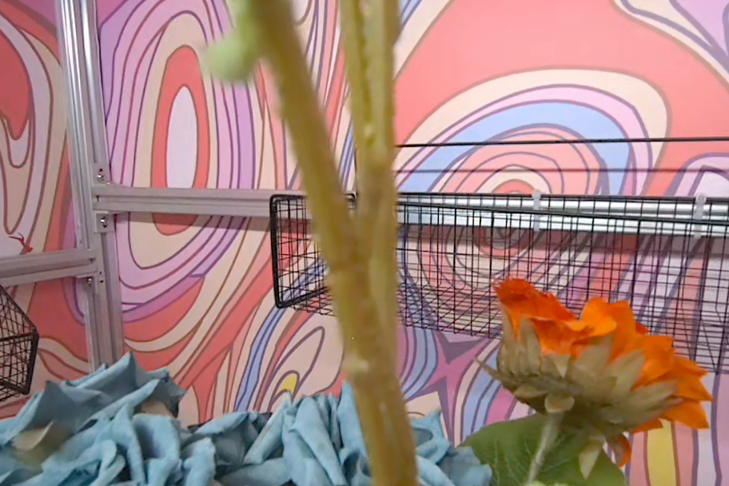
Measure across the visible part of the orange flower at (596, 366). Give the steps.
Real size ≈ 5.3 cm
Edges: (564, 419), (631, 309)
Apparent size = sqrt((631 - 564)^2 + (419 - 309)^2) = 129 px
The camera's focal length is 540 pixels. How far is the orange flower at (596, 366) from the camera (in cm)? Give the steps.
Distance = focal length * real size / apparent size = 540 * 5.3 / 129 = 22.2 cm
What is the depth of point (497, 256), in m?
0.57
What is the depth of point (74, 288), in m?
0.77
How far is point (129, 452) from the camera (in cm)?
17.4
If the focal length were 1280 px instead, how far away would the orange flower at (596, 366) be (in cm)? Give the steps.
Distance = focal length * real size / apparent size = 1280 * 5.3 / 129 = 52.6 cm
